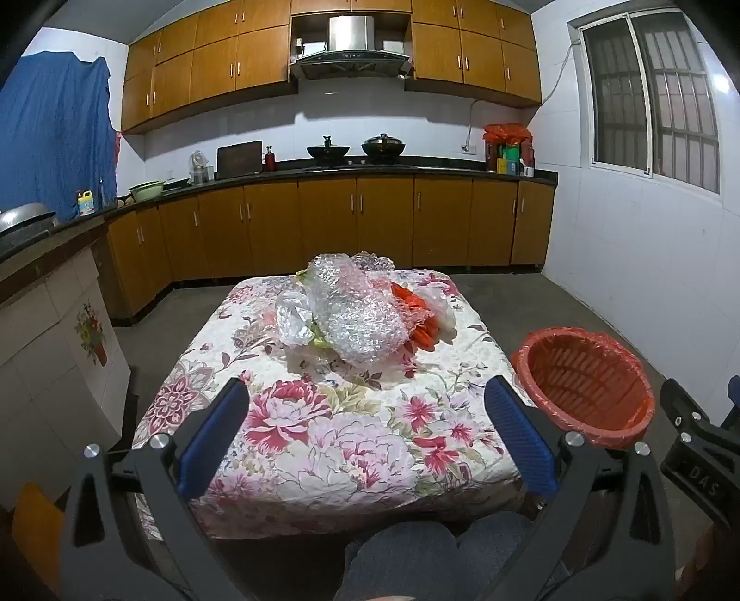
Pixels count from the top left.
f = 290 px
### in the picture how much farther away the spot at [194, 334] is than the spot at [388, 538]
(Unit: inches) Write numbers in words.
Forty-five inches

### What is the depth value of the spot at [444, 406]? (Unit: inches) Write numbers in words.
Thirteen inches

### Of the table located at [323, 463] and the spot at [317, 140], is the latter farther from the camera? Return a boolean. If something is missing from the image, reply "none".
True

